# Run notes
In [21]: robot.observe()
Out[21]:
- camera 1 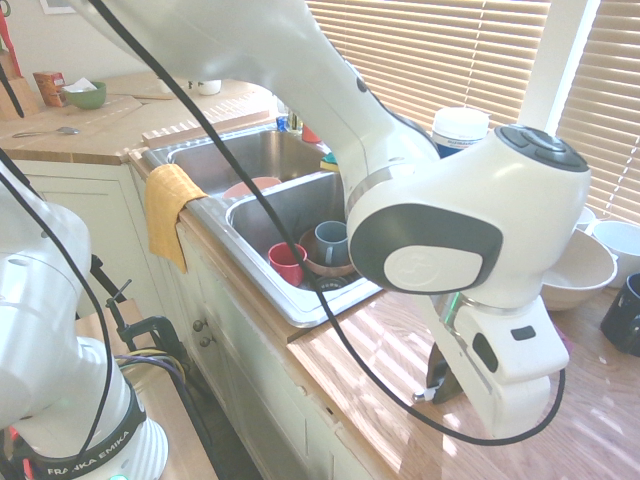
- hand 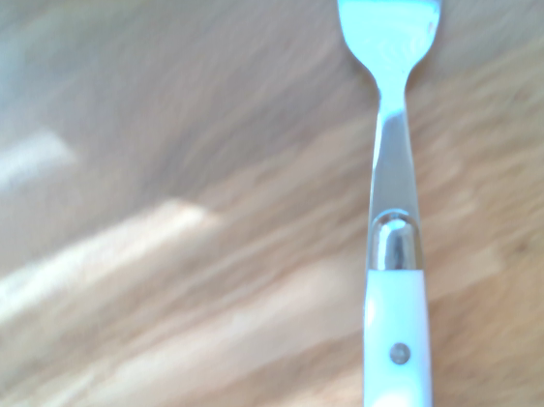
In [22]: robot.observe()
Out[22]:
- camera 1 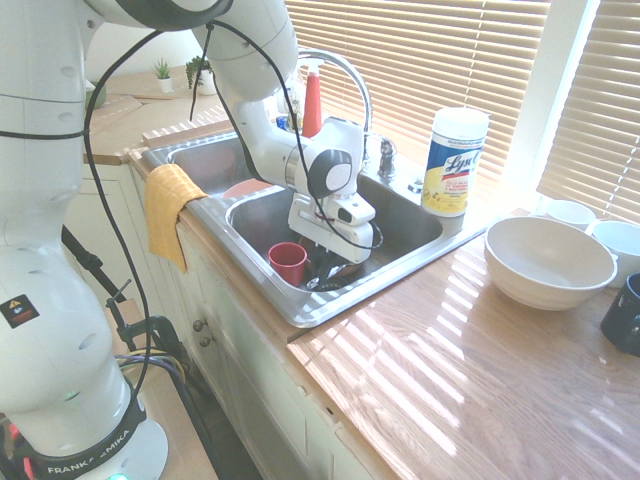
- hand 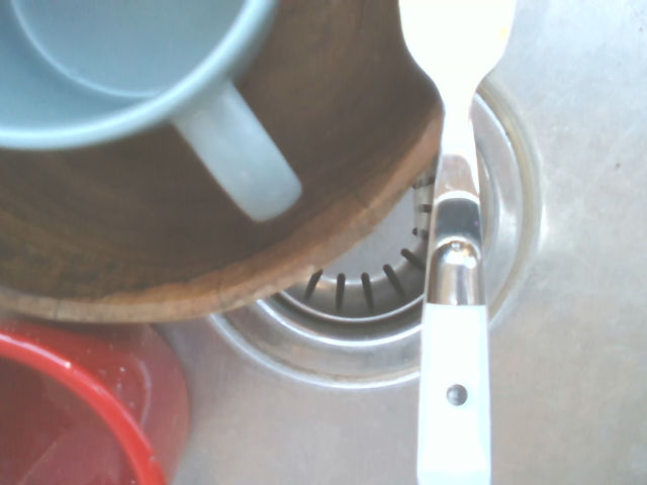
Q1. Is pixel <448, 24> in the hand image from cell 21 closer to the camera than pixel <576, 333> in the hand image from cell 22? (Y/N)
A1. Y

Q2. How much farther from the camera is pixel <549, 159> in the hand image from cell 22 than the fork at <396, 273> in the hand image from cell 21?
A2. 0.035 metres

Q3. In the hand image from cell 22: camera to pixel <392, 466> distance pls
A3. 0.183 metres

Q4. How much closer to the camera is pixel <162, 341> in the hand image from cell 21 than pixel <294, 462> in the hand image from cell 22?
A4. 0.031 metres

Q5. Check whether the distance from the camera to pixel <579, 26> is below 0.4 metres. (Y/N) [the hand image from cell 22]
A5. Y

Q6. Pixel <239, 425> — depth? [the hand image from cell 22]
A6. 0.183 metres

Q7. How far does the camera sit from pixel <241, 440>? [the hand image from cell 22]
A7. 0.183 metres

